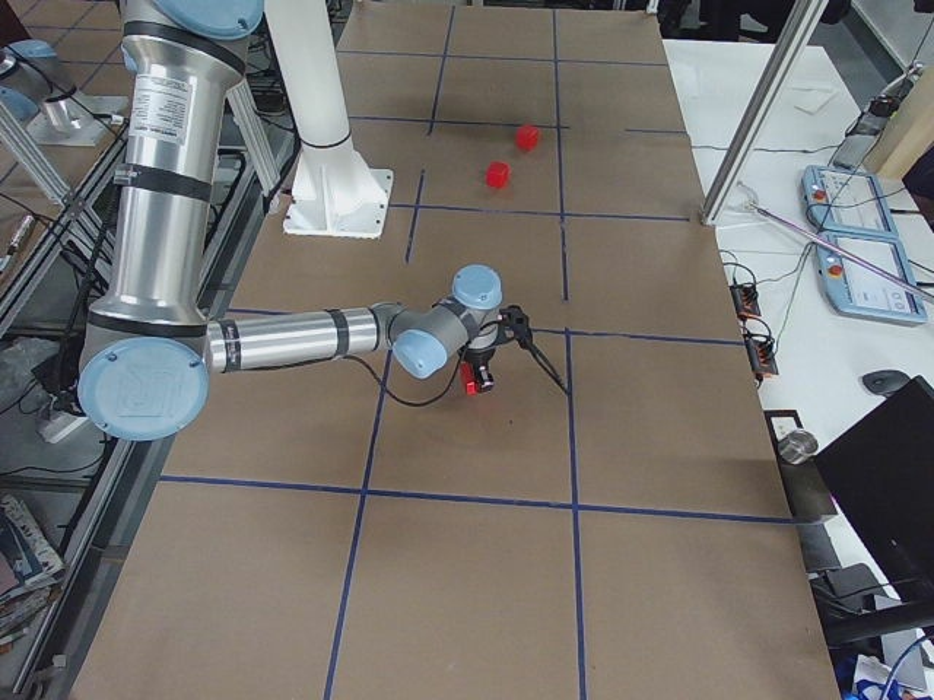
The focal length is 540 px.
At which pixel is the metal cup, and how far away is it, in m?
(797, 446), 1.085 m
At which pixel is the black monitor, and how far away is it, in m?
(880, 473), 0.858 m
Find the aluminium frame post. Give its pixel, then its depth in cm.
(801, 22), 101.7 cm
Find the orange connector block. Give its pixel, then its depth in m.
(745, 293), 1.387 m
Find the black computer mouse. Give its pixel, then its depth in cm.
(885, 382), 125.8 cm
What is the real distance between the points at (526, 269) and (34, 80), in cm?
147.6
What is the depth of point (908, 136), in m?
1.611
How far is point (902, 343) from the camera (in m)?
1.349
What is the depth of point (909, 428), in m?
0.790
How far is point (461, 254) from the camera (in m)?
1.381
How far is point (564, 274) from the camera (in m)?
1.344
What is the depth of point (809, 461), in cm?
108.9
